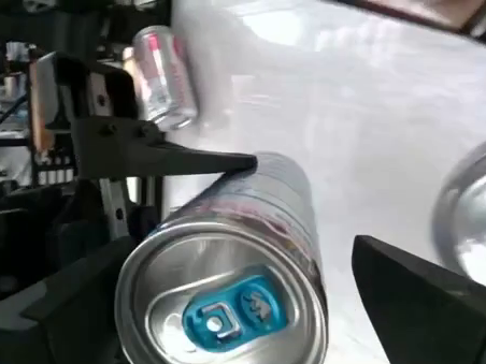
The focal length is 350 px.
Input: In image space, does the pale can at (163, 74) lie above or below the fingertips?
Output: Above.
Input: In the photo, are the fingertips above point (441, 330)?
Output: Yes.
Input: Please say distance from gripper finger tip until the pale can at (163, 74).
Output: About 35.5 centimetres.
